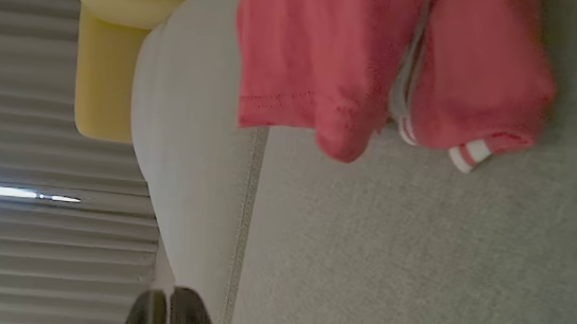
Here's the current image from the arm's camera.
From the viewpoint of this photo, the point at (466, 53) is 0.17 meters away.
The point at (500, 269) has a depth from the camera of 0.17 meters.
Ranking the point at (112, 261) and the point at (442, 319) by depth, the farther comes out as the point at (112, 261).
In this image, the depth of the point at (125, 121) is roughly 2.72 meters.
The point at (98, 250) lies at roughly 3.66 meters from the camera.
